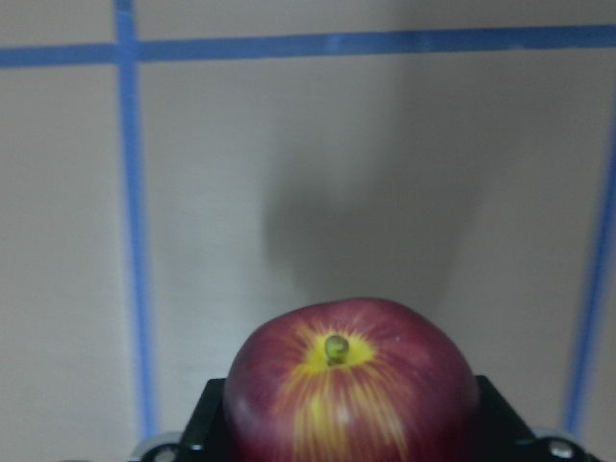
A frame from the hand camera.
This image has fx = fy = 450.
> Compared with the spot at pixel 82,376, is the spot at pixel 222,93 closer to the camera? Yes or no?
Yes.
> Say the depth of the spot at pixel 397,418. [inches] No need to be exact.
I'd say 4in.
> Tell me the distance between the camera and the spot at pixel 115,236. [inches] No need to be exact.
9in, roughly.
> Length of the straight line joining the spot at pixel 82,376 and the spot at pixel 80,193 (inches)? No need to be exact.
Just about 4in.
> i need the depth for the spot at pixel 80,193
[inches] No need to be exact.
Its depth is about 9in.
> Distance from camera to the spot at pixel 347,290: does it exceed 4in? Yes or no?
Yes.
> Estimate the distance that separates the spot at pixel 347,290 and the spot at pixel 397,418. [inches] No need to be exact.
Best guess: 5in.
